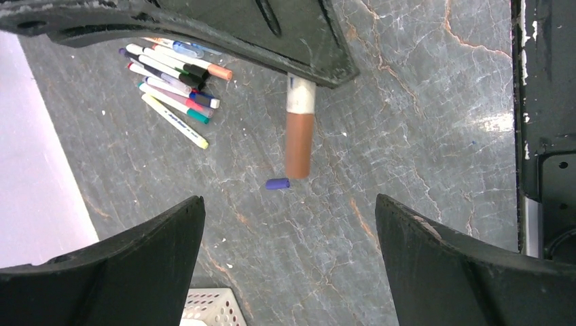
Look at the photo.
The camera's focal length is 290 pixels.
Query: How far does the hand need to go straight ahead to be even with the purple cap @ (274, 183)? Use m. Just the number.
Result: 0.143
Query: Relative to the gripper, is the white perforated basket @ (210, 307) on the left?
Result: yes
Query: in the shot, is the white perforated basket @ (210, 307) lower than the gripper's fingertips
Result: yes
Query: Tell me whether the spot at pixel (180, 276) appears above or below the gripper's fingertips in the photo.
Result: below
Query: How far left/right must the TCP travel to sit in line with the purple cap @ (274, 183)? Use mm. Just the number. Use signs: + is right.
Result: -20
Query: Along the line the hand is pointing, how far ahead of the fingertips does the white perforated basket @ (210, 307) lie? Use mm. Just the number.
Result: 34
